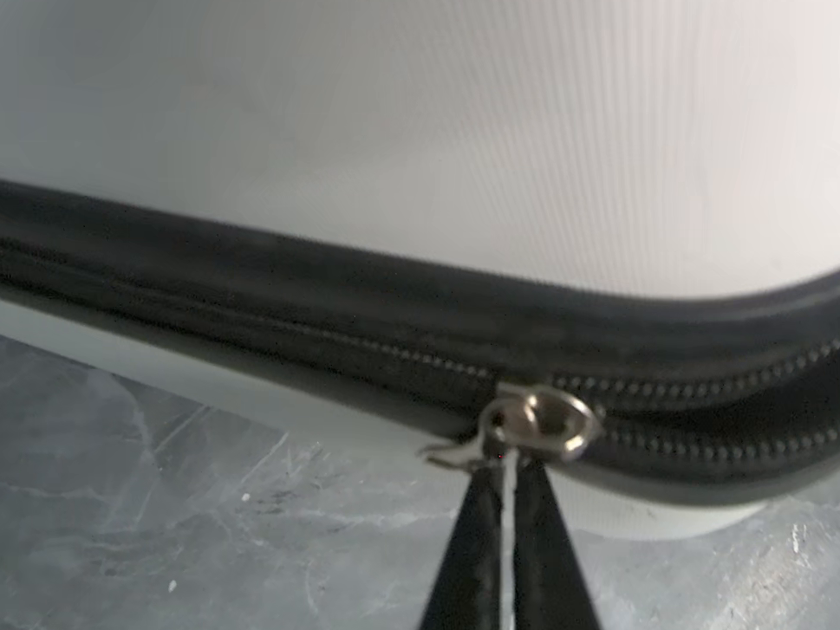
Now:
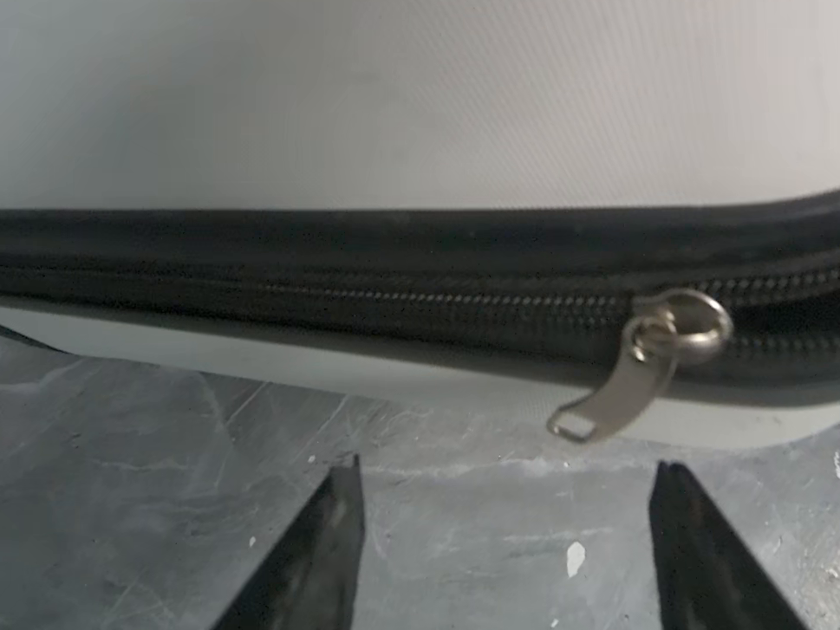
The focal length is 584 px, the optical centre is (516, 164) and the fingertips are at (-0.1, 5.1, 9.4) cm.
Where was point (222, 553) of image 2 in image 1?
[137, 597]
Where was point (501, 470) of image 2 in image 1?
[448, 523]
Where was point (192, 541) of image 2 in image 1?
[104, 581]
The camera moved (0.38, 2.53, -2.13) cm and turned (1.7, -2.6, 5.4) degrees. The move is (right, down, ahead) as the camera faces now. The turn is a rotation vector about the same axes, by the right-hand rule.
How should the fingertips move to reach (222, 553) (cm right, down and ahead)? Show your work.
In image 1: (137, 597)
Lens distortion: small
With the camera's turn undone = (137, 597) rotated by (-1.7, 2.6, -5.4) degrees = (208, 645)
Shift in y = 645 - 553 = 92 px
Pixels from centre = 645 - 164 = 481 px
Depth = (focal length × move down - pixels from centre × move ahead) / shift = (584 × 2.53 - 481 × (-2.13)) / 92 = (1477.52 - (-1024.53)) / 92 = 2502.05 / 92 = 27.2 cm
Right of the camera ≈ -13.7 cm
Down from the camera ≈ 17.0 cm
Offset = (right, down, depth) - fingertips = (-13.7, 17.0, 27.2) - (-0.1, 5.1, 9.4) = (-13.6, 11.9, 17.8) cm
Between the fingers? no
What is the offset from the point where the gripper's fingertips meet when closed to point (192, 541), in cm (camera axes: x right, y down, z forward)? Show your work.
In image 1: (104, 581)
Lens distortion: small
With the camera's turn undone = (104, 581) rotated by (-1.7, 2.6, -5.4) degrees = (175, 631)
Shift in y = 631 - 541 = 90 px
Pixels from centre = 631 - 164 = 467 px
Depth = (focal length × move down - pixels from centre × move ahead) / shift = (584 × 2.53 - 467 × (-2.13)) / 90 = (1477.52 - (-994.71)) / 90 = 2472.23 / 90 = 27.5 cm
Right of the camera ≈ -15.2 cm
Down from the camera ≈ 16.6 cm
Offset = (right, down, depth) - fingertips = (-15.2, 16.6, 27.5) - (-0.1, 5.1, 9.4) = (-15.1, 11.5, 18.1) cm
Between the fingers? no
